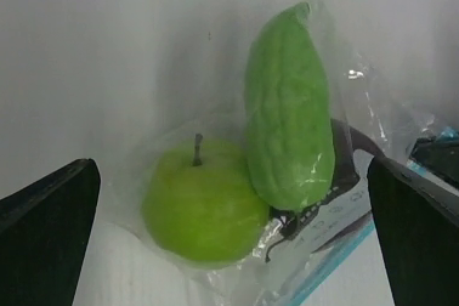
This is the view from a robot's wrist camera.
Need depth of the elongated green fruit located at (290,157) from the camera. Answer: 9.8 in
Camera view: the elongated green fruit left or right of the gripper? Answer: right
